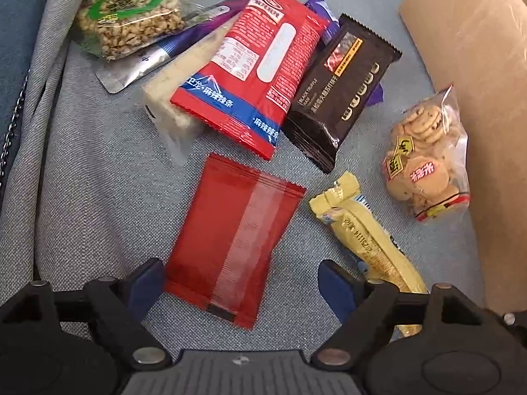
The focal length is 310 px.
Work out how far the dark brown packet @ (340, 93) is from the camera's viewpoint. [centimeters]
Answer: About 19.6 cm.
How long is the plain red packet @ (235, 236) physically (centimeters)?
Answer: About 7.7 cm.
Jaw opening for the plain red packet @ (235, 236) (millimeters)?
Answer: About 49 mm.
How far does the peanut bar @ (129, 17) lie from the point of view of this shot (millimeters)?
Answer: About 178 mm.
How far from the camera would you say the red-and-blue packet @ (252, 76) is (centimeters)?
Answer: About 17.5 cm.
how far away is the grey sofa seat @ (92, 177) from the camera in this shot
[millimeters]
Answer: About 161 mm.
